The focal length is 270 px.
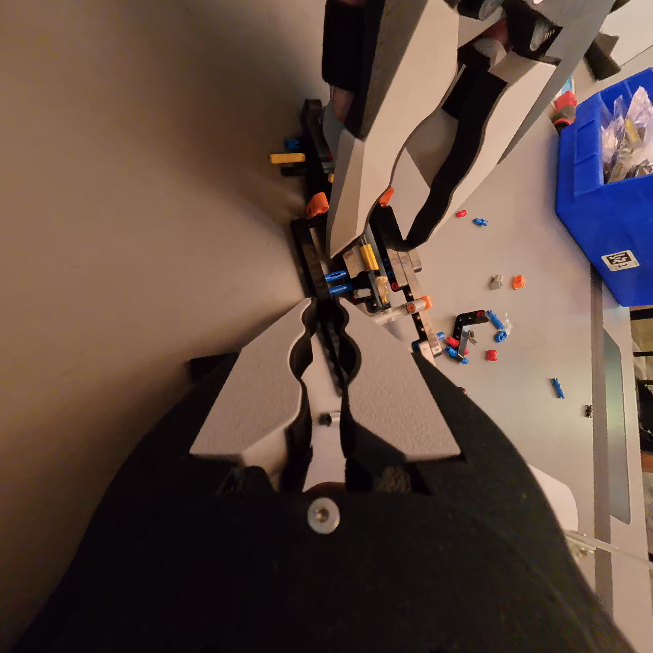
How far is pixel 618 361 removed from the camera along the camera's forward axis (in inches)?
17.06

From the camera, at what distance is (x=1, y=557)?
0.084 meters

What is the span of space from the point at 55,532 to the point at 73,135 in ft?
0.479

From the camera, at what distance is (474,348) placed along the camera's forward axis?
23.4 centimetres

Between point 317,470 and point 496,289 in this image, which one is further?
point 496,289

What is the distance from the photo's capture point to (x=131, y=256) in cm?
11.4

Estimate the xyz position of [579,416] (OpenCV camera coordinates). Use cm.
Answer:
(29.8, 10.6, 32.3)

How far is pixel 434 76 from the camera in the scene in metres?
0.097

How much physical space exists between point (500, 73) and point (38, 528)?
241 millimetres

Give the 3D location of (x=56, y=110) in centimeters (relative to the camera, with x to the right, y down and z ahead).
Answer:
(-10.6, -8.5, 10.8)

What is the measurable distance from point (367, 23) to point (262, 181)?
0.273 feet

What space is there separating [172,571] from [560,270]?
47.5 centimetres

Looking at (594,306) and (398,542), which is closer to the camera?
(398,542)

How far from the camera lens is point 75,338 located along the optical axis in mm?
101

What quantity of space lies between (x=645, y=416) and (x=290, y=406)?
2.175 meters

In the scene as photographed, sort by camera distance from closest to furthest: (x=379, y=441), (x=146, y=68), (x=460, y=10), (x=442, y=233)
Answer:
(x=379, y=441), (x=460, y=10), (x=146, y=68), (x=442, y=233)

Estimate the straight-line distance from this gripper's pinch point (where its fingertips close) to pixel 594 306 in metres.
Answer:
0.479

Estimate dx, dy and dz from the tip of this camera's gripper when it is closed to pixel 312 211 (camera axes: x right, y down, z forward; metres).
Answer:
(-0.008, -0.050, 0.003)

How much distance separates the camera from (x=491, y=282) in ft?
0.868

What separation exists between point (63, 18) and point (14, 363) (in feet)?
0.465

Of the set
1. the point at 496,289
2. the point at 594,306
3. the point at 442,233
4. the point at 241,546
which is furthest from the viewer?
the point at 594,306

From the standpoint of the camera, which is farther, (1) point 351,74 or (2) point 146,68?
(2) point 146,68

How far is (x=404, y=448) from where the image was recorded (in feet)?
0.212

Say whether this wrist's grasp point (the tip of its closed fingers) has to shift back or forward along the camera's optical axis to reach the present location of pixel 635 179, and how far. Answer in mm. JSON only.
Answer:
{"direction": "forward", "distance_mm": 157}

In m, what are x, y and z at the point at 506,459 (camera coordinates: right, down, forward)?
(0.041, 0.030, 0.063)

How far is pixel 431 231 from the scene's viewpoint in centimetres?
16.4

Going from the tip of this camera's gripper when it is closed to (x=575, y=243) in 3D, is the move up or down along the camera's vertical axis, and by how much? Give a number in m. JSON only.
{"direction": "up", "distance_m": 0.110}
